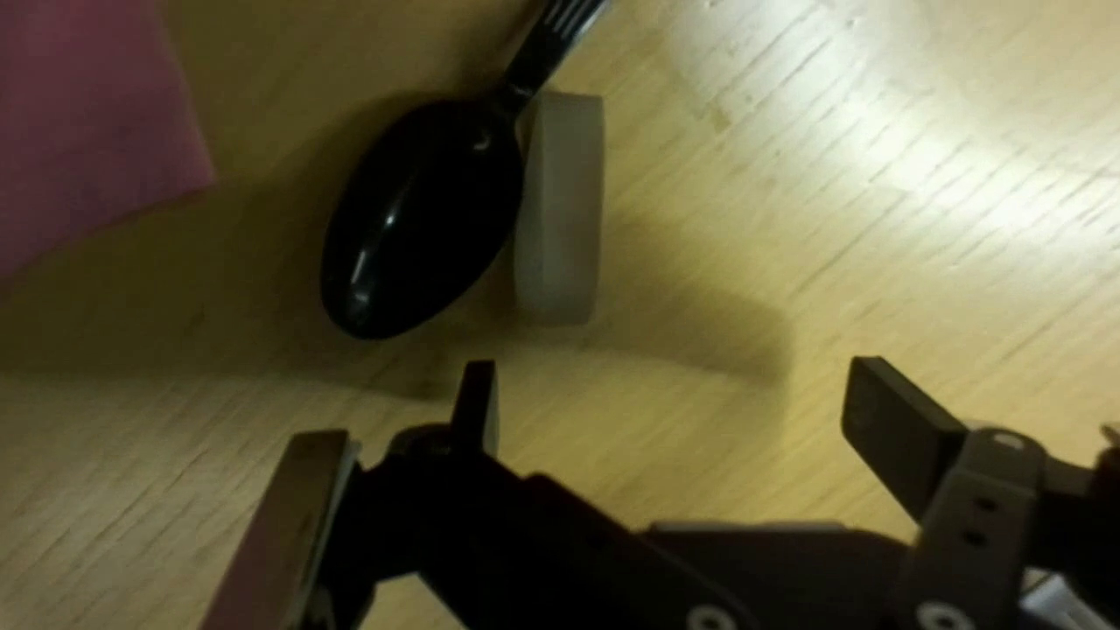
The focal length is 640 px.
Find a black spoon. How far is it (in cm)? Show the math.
Pixel: (422, 221)
Opposite edges: (391, 127), (521, 187)
Size in the image = √((521 − 391)² + (187 − 127)²) = 143 px
Actual size ≈ 3.0 cm
Distance = focal length × actual size / size in the image = 640 × 3.0 / 143 = 13.4 cm
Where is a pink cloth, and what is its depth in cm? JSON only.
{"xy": [102, 150], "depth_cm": 13.6}
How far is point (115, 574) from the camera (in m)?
0.185
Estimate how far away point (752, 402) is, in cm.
18.4
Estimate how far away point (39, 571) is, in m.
0.182
